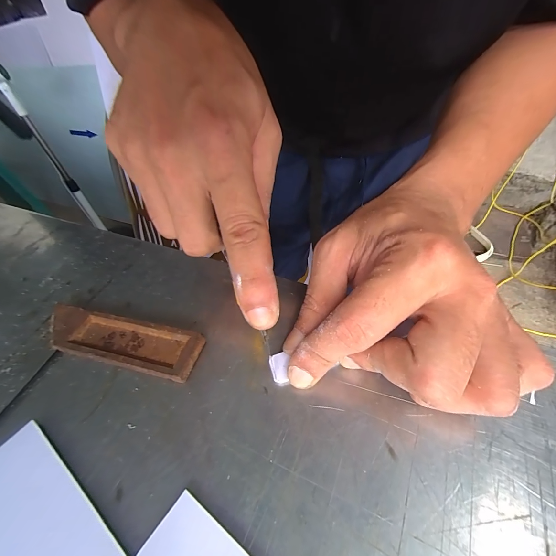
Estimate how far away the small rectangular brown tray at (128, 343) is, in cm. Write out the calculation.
Opposite edges: (51, 323), (197, 359)
Actual size ≈ 8.9 cm
Size in pixels = √((197 − 51)² + (359 − 323)²) = 150 px
Focal length ≈ 270 px
Depth = focal length × actual size / size in pixels = 270 × 8.9 / 150 = 16.0 cm
